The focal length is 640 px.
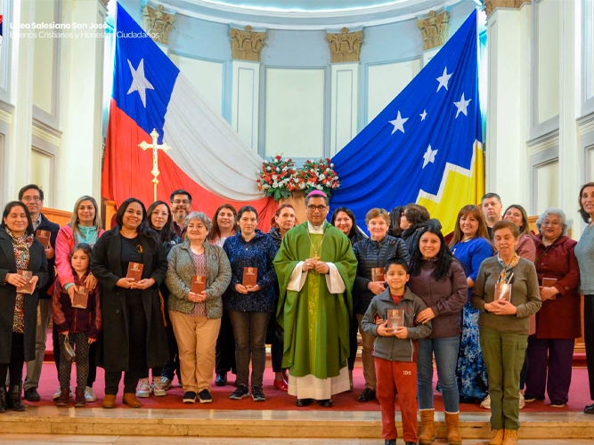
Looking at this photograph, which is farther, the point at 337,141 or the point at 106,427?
the point at 337,141

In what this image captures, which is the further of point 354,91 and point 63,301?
point 354,91

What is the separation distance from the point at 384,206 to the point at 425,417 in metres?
6.23

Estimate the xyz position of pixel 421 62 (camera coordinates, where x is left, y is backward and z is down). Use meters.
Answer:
(-2.32, -11.80, -2.97)

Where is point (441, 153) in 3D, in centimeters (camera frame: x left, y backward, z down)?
(-216, -948, -103)

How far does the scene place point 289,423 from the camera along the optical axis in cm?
435

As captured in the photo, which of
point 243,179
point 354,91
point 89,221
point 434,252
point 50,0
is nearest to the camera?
point 434,252

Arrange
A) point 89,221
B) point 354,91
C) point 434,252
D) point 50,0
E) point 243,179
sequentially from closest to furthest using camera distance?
point 434,252, point 89,221, point 50,0, point 243,179, point 354,91

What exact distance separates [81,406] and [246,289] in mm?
1452

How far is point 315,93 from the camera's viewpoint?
12551mm

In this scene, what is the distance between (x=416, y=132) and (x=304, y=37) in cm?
403

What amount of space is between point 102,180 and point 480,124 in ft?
18.3

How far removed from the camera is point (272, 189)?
1038cm

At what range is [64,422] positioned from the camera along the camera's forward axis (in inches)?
171

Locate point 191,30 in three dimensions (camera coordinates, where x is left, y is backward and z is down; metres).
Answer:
(2.00, -12.07, -3.63)

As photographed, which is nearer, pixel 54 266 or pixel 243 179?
pixel 54 266

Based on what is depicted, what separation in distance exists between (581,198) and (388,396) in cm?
214

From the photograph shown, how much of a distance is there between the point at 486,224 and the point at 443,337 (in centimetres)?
133

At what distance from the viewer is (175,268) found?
4846mm

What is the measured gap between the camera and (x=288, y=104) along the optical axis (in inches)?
494

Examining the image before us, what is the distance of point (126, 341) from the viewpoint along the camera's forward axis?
4628 mm

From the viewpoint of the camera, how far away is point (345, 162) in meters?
10.5

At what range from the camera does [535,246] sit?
493 cm
